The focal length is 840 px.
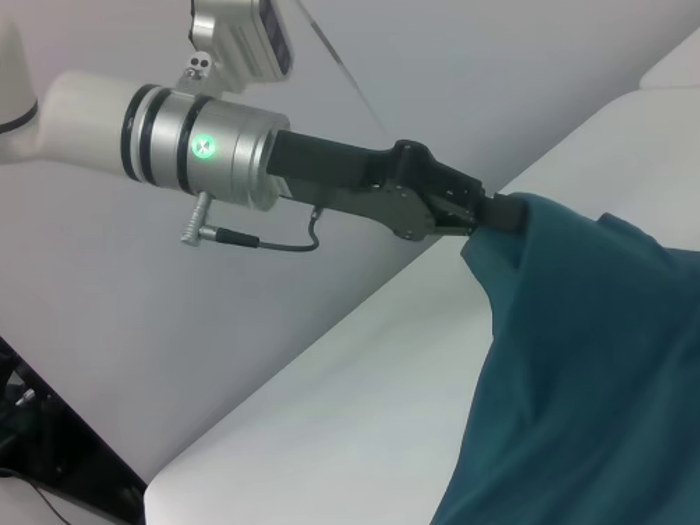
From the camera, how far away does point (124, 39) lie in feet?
2.455

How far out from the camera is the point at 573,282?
0.455 m

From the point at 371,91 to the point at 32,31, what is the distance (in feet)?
1.003

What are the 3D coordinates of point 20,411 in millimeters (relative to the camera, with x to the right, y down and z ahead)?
(-616, 278, 1594)

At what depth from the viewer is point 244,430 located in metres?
0.743

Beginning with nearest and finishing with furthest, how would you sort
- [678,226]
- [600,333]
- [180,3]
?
[600,333], [678,226], [180,3]

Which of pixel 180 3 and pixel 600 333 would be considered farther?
pixel 180 3

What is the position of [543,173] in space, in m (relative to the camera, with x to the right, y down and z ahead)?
(0.180, -0.082, 0.787)

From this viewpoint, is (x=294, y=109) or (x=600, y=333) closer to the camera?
(x=600, y=333)

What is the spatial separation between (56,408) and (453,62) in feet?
3.604

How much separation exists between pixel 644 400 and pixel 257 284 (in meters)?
0.473

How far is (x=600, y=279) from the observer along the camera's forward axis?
45.5cm

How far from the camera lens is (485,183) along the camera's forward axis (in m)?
0.878

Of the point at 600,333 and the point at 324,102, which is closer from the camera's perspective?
the point at 600,333

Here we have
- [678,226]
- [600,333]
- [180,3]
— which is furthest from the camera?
[180,3]

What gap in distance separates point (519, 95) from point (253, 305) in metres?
0.342

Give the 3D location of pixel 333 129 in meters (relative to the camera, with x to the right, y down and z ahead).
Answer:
(-0.016, -0.130, 0.829)

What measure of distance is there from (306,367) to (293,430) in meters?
0.099

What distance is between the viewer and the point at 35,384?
1.513 m

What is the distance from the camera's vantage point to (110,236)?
30.11 inches

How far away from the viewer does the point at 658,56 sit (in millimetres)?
883

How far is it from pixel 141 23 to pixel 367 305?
0.321m

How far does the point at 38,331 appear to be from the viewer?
0.749 meters
